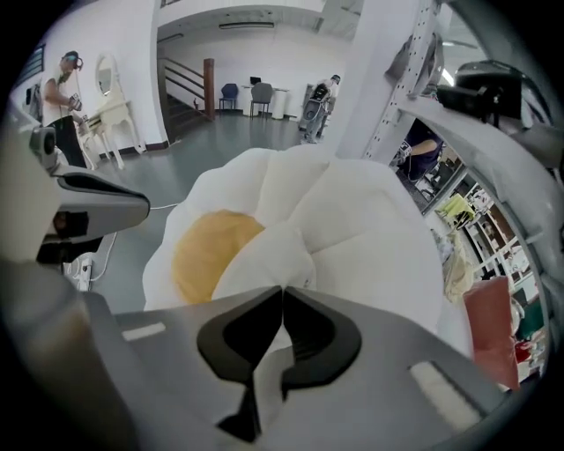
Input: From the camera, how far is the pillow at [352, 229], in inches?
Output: The camera is 9.8 in from the pillow at [352, 229].
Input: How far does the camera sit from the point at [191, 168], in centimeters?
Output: About 102.8 cm.
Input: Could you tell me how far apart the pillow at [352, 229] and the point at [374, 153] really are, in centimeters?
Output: My estimate is 31.9 cm.
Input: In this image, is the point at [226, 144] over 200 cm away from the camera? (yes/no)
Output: no
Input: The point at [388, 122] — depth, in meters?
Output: Approximately 0.283 m.
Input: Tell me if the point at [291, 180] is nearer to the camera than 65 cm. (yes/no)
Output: yes
